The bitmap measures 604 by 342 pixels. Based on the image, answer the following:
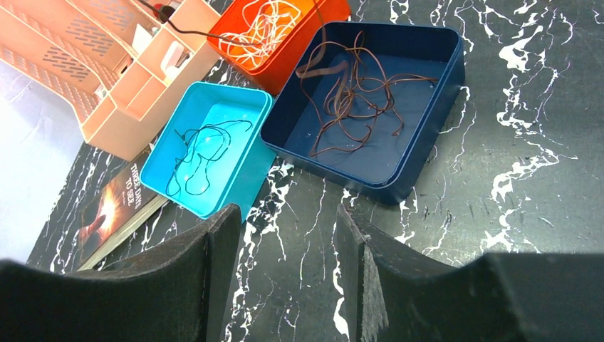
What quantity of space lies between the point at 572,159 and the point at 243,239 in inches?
14.10

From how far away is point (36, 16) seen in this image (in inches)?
24.68

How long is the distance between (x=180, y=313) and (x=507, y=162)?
31.7 cm

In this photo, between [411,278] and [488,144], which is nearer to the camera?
[411,278]

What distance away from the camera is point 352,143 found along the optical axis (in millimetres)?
380

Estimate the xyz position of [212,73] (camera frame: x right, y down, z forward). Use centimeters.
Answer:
(-17.1, -19.1, 58.5)

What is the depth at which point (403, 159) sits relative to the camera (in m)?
0.29

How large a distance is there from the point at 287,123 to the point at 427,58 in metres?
0.19

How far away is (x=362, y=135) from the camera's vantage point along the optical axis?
378mm

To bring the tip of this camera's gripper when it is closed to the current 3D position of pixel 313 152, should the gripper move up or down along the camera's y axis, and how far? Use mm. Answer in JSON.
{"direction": "up", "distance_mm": 46}

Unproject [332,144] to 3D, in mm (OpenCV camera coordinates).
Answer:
(39, -37, 393)

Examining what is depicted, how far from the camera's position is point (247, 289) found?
1.230 feet

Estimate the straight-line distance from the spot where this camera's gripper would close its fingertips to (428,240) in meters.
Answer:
0.21

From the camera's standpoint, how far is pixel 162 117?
588 mm

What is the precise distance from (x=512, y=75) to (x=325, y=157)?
0.719 feet

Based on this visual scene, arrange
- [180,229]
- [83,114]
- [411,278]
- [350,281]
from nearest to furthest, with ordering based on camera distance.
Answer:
[411,278] < [350,281] < [180,229] < [83,114]

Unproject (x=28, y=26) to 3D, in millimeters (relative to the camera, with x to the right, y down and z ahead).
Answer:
(-530, -285, 591)

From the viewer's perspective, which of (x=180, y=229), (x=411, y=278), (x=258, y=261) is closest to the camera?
(x=411, y=278)

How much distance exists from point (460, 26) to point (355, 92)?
0.15 m

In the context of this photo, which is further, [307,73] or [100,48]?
[100,48]

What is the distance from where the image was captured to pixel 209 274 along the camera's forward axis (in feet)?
0.31

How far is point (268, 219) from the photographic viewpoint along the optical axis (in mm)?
399

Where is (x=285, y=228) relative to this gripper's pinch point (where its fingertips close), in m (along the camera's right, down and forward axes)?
(-0.014, 0.049, 0.233)

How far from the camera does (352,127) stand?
0.39 meters

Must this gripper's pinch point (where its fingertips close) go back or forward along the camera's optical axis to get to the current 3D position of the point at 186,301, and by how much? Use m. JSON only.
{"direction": "back", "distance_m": 0.072}

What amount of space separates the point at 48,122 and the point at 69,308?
88.6 cm

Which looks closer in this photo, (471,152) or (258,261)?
(471,152)
